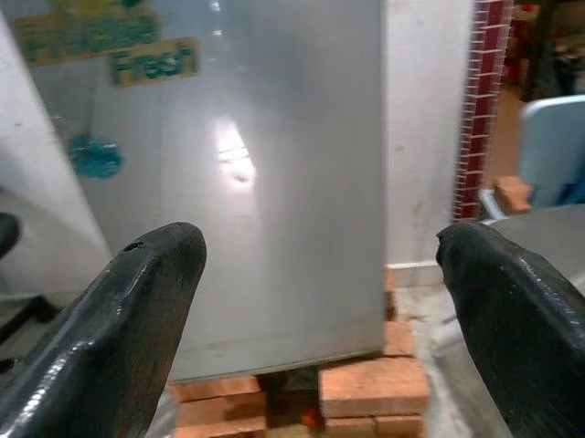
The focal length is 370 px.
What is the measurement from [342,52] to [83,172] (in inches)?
14.10

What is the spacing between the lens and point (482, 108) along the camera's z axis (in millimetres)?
893

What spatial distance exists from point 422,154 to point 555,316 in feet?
3.188

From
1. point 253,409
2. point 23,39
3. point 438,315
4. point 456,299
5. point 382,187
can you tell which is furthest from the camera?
point 438,315

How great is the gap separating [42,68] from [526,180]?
871 mm

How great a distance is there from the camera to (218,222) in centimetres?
53.6

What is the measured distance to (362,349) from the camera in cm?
73.3

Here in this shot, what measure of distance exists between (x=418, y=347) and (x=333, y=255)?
0.546m

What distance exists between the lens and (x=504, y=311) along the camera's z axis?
7.4 centimetres

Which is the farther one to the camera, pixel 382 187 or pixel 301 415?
pixel 301 415

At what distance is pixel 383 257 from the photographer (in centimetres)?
61.4

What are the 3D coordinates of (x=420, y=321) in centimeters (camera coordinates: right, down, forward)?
(36.0, 30.7, 105.6)

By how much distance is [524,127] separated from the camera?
73.0 cm

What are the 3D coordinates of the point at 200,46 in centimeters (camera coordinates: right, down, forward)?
(-10.3, -18.6, 41.4)

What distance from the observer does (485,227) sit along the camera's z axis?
9.2 centimetres

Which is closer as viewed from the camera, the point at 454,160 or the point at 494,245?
the point at 494,245

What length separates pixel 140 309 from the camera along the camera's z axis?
66 millimetres

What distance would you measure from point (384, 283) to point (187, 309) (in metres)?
0.594

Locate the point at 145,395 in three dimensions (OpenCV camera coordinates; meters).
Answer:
(-0.028, 0.034, 0.070)

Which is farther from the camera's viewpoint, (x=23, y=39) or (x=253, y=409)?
(x=253, y=409)

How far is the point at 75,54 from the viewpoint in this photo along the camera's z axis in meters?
0.407

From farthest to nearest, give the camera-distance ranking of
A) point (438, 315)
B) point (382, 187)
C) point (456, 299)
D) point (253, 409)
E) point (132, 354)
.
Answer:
point (438, 315)
point (253, 409)
point (382, 187)
point (456, 299)
point (132, 354)
